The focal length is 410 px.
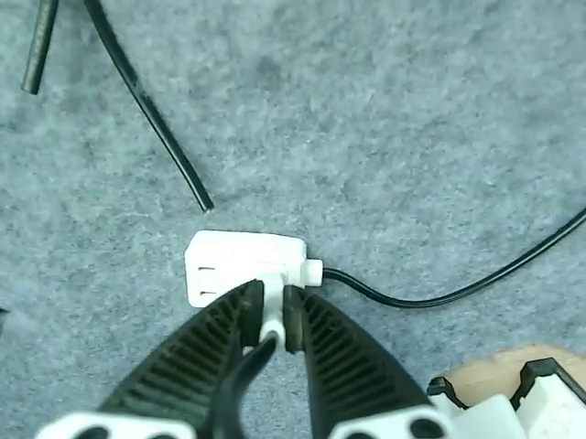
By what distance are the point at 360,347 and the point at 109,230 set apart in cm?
13.2

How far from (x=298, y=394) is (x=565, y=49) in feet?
0.632

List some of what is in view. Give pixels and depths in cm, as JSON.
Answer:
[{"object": "outlet block", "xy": [240, 260], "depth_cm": 16.2}, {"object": "plug", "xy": [268, 322], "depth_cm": 12.0}]

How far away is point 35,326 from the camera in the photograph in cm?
20.3

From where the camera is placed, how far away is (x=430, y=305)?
188 mm

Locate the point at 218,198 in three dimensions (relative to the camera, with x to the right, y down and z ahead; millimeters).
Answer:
(-36, -9, 175)

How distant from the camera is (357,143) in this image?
163 mm

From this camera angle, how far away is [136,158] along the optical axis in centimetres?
16.9

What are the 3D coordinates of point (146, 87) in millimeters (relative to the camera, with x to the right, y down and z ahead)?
(-60, -50, 157)

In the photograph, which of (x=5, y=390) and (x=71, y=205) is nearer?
(x=71, y=205)

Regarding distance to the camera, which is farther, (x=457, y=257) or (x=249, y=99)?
(x=457, y=257)

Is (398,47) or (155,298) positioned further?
(155,298)

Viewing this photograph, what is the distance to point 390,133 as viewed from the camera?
0.161 meters

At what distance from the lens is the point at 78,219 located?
180 mm

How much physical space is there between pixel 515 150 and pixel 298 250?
0.094m

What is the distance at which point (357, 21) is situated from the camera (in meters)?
0.146

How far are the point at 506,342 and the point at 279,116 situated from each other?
150mm

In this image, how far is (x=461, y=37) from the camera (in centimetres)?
14.7
